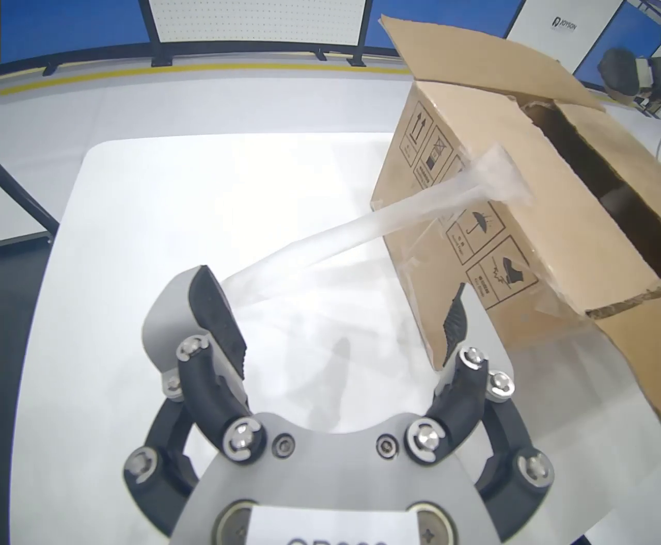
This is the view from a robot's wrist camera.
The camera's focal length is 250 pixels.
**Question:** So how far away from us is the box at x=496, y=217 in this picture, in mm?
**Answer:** roughly 158 millimetres

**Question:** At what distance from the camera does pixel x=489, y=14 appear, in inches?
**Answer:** roughly 72.5 inches

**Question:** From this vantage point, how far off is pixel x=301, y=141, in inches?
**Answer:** roughly 16.2 inches

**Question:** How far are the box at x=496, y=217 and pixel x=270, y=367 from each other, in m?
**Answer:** roughly 0.223 metres

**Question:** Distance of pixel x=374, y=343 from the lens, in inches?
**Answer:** roughly 10.2 inches

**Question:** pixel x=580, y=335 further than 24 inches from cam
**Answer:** no

